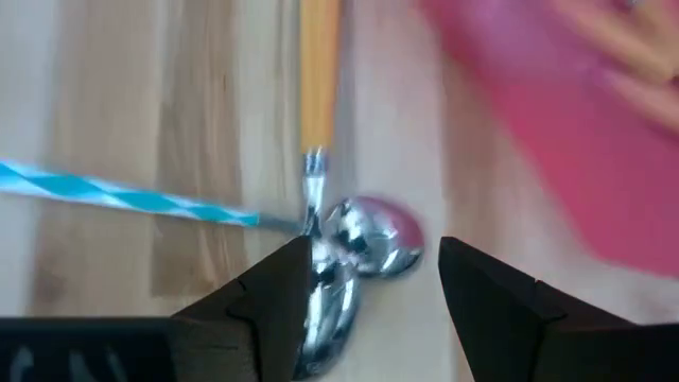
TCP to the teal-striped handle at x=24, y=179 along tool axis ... 2 cm.
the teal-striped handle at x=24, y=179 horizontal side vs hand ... Left.
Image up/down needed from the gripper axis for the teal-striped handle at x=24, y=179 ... Up.
